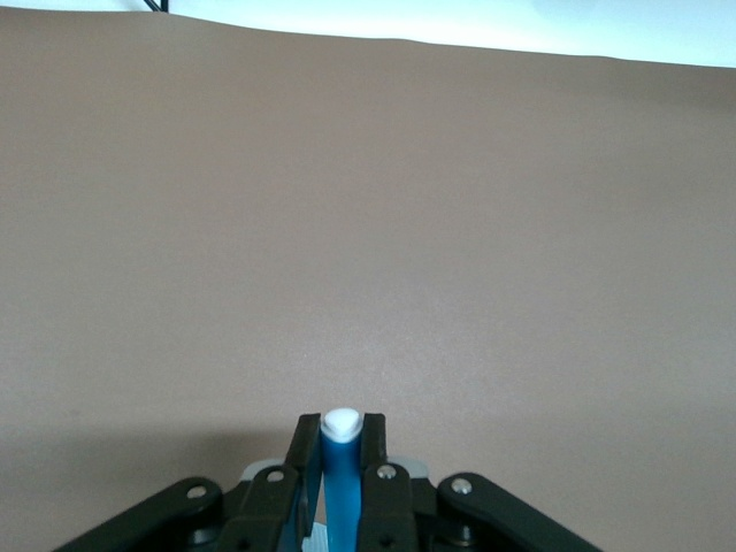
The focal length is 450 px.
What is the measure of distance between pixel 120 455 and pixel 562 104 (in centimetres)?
43.8

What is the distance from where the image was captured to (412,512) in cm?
9.7

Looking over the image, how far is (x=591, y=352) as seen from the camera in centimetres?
33.1

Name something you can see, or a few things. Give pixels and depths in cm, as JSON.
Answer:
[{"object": "blue marker", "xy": [339, 483], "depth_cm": 14.8}]

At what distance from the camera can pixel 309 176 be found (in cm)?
34.5

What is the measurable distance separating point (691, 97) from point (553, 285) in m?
0.25

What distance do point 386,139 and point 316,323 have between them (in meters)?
0.16

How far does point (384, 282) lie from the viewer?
328 mm

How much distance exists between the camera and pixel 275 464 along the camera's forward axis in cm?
12.3

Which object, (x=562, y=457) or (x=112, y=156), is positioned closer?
(x=562, y=457)

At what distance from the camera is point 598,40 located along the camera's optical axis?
0.41 metres

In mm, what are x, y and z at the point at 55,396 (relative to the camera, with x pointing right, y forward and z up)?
(-201, 281, -76)

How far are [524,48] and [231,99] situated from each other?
267 mm

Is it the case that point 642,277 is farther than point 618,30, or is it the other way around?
point 618,30

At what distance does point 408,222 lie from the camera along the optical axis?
0.34 m

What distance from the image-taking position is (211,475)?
27.9cm

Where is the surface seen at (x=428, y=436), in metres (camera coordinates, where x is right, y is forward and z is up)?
(0.039, 0.301, -0.108)
